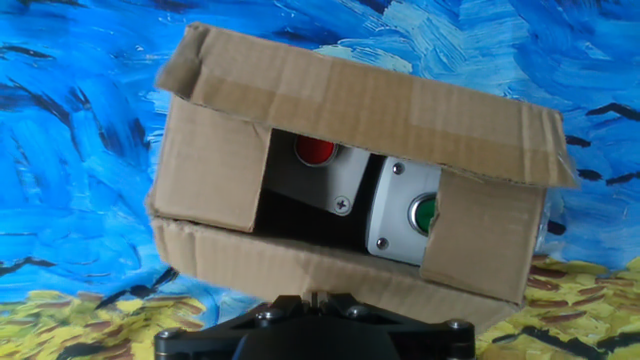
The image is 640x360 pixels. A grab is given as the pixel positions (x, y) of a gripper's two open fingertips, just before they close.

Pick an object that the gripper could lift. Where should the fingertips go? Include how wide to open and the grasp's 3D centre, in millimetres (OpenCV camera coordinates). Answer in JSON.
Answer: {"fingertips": [[349, 175], [380, 49]], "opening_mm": 72, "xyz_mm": [23, -35, 249]}

